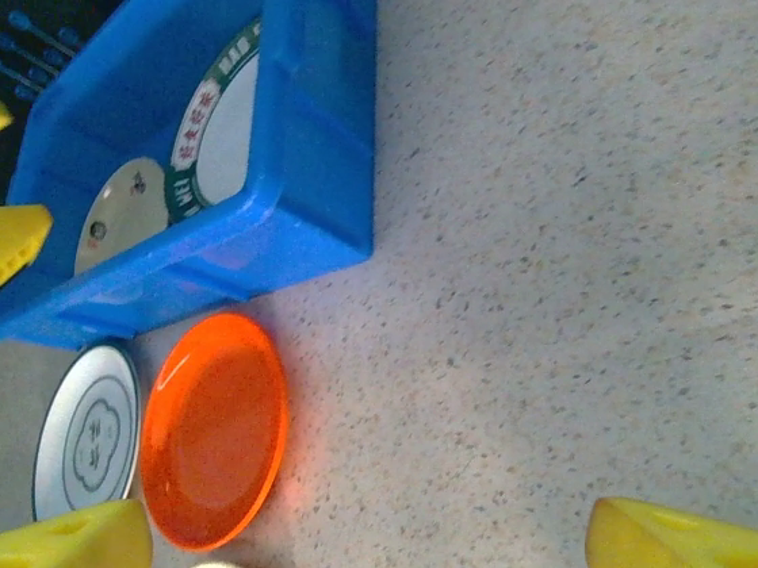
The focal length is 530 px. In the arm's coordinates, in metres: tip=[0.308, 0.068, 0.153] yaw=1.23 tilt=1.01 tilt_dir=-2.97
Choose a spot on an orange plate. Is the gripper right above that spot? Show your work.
Orange plate: pixel (217, 409)
Going straight down, the gripper lands at: (604, 527)
Error right in the picture ≈ -0.235 m
Error up in the picture ≈ 0.080 m
Picture right, in the arm's axes = (cos(yaw), sin(yaw)) = (cos(1.23), sin(1.23)) = (0.334, 0.942)
Picture up, in the arm's axes = (-sin(yaw), cos(yaw)) = (-0.942, 0.334)
Move = error right × picture right + error up × picture up = -0.235 × (0.334, 0.942) + 0.080 × (-0.942, 0.334) = (-0.154, -0.195) m
Goal = tip + move = (0.308, 0.068) + (-0.154, -0.195) = (0.154, -0.127) m
Distance to move = √((-0.154)² + (-0.195)²) = 0.248 m
Lined up (within 0.02 m)? 0.248 ≥ 0.02, so no
